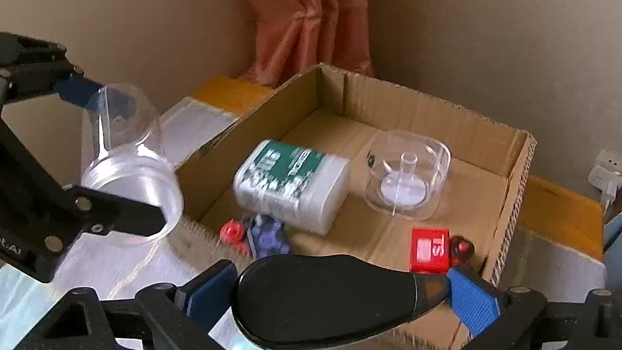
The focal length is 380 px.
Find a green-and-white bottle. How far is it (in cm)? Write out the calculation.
Position in the image: (289, 182)
Endpoints: (238, 170), (343, 200)
Size in pixels = √((343 - 238)² + (200 - 170)²) = 109 px
True size ≈ 9.3 cm
Depth = focal length · true size / size in pixels = 380 · 9.3 / 109 = 32.4 cm
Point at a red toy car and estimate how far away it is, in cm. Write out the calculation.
Position in the image: (431, 251)
Endpoints: (410, 250), (450, 252)
Size in pixels = √((450 - 410)² + (252 - 250)²) = 40 px
True size ≈ 3.0 cm
Depth = focal length · true size / size in pixels = 380 · 3.0 / 40 = 28.5 cm
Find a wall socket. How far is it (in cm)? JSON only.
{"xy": [615, 160], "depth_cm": 75.1}
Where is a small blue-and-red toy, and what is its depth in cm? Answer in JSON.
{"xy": [259, 233], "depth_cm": 29.7}
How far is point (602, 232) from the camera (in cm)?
34.1
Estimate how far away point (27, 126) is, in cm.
45.9
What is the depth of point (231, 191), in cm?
36.2
